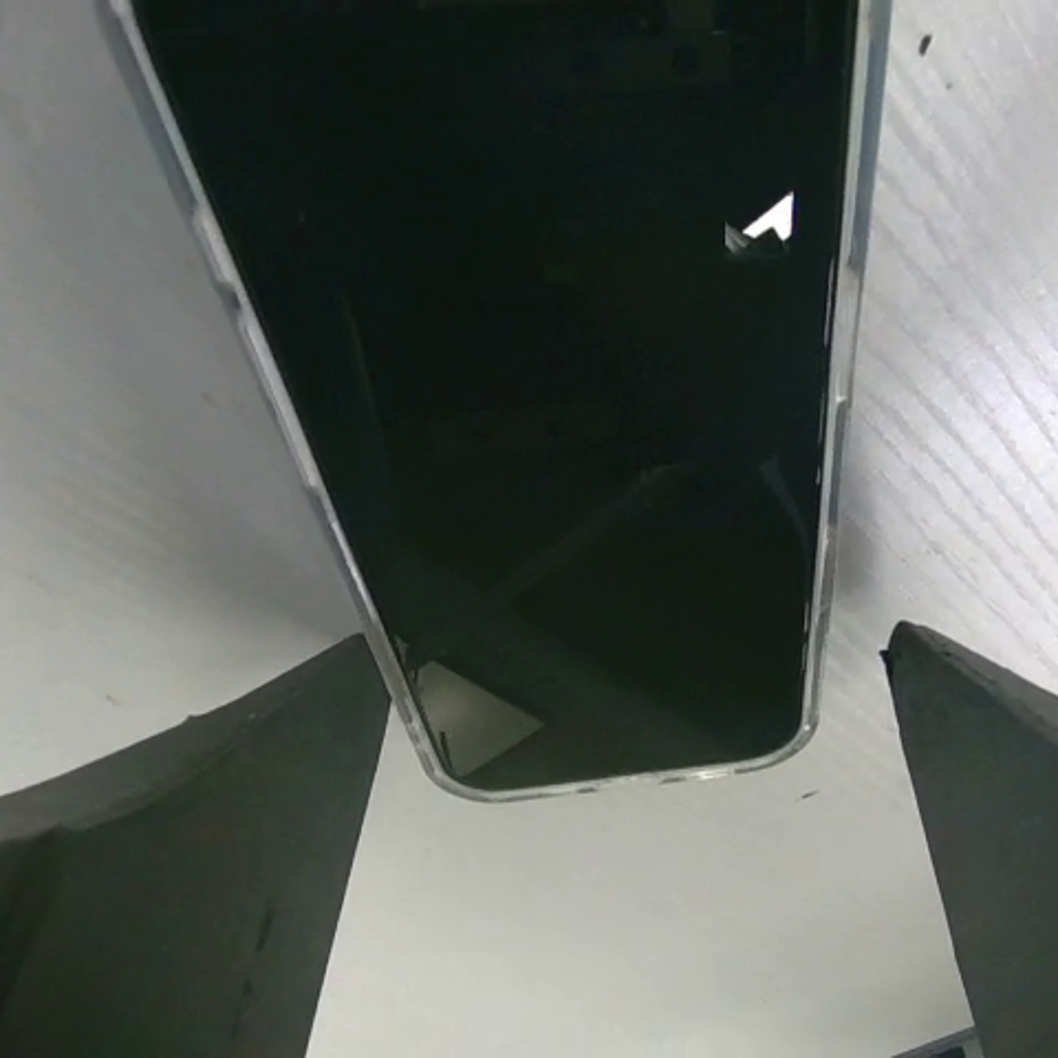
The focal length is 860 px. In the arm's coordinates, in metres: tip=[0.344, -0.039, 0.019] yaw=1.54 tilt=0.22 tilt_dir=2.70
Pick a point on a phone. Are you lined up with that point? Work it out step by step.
Phone: pixel (534, 247)
Where the gripper would land: (638, 642)
Error right in the picture ≈ -0.012 m
Error up in the picture ≈ 0.072 m
Picture right, in the arm's axes = (cos(yaw), sin(yaw)) = (cos(1.54), sin(1.54)) = (0.031, 1.000)
Picture up, in the arm's axes = (-sin(yaw), cos(yaw)) = (-1.000, 0.031)
Move = error right × picture right + error up × picture up = -0.012 × (0.031, 1.000) + 0.072 × (-1.000, 0.031) = (-0.072, -0.010) m
New position = tip + move = (0.344, -0.039) + (-0.072, -0.010) = (0.272, -0.049) m
Length of the move = √((-0.072)² + (-0.010)²) = 0.073 m
Lined up (within 0.02 m)? 0.073 ≥ 0.02, so no
